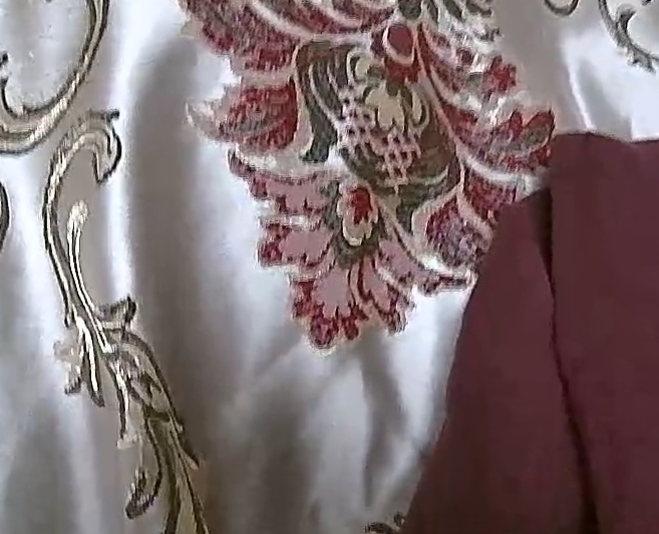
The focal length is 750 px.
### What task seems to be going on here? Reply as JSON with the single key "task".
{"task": "handling or folding a maroon cloth on a shiny patterned fabric"}

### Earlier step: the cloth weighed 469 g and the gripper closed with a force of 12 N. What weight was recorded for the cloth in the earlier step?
The cloth's recorded weight was 469 g.

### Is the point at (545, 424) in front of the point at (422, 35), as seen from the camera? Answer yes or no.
yes

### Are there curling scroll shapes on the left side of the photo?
Yes, curling scroll shapes run down the left side.

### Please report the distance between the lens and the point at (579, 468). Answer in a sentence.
The depth is 19.7 centimeters.

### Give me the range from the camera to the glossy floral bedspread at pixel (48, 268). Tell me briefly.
Depth: 19.9 centimeters.

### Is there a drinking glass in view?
No, there is no drinking glass in view.

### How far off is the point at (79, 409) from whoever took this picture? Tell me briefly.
Maybe 18.3 centimeters.

